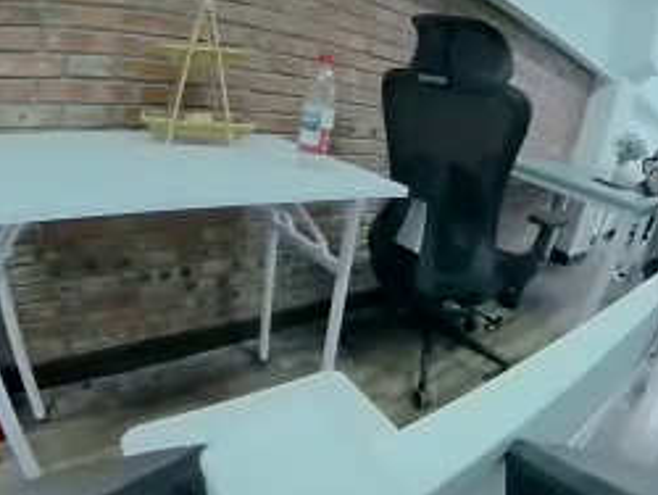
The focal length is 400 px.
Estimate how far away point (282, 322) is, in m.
1.522
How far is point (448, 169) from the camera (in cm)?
108.5
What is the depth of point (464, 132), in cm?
100.8
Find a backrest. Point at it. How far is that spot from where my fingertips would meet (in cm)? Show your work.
Where the fingertips would meet: at (388, 434), depth ≈ 11.0 cm
Backrest: at (456, 125), depth ≈ 101.5 cm
Forward = object depth − fingertip depth = 101.5 − 11.0 = 90.5 cm
Right of the fingertips ≈ 24.5 cm
Down from the fingertips ≈ -39.0 cm
Distance = √(forward² + right² + down²) = √(90.5² + 24.5² + (-39.0)²) = 101.5 cm
